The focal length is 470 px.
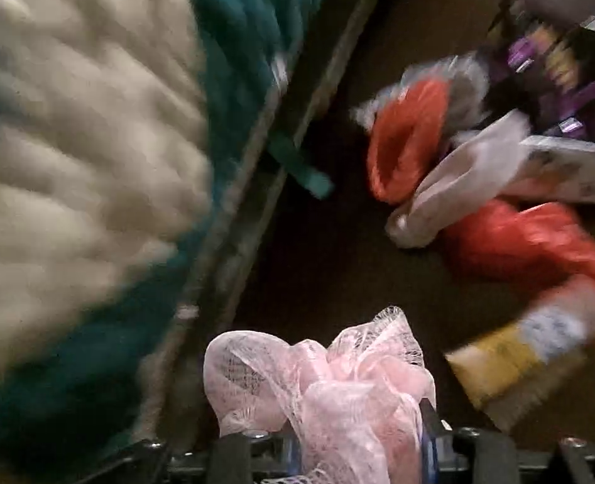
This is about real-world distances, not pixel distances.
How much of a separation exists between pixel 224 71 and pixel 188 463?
0.418 ft

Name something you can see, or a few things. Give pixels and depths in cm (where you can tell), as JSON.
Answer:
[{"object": "orange-red wrapper", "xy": [406, 138], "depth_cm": 32.2}, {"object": "red bag", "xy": [536, 245], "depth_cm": 27.9}, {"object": "yellow packet", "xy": [513, 357], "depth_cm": 28.8}, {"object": "white box", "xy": [588, 168], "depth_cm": 29.5}, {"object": "pink mesh net", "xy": [331, 383]}]

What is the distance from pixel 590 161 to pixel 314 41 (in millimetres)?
215

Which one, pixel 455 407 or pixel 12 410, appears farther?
pixel 455 407

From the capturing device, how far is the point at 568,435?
30.7 centimetres

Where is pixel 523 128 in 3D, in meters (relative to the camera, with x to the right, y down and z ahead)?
(0.153, -0.083, 0.294)

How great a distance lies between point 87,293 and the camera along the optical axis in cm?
12.5

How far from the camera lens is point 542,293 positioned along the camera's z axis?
29.5 cm

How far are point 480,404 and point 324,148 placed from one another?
23.6cm

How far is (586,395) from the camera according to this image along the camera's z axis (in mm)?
310

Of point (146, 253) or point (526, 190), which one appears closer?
point (146, 253)

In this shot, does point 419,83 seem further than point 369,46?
No

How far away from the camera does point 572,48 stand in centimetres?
34.4

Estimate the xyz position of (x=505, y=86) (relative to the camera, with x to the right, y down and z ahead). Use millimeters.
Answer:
(163, -132, 342)

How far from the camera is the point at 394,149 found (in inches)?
12.71

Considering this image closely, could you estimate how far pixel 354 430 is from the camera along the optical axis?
11.7 centimetres

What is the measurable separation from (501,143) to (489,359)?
5.76 inches

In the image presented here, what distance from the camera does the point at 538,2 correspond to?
1.123 ft
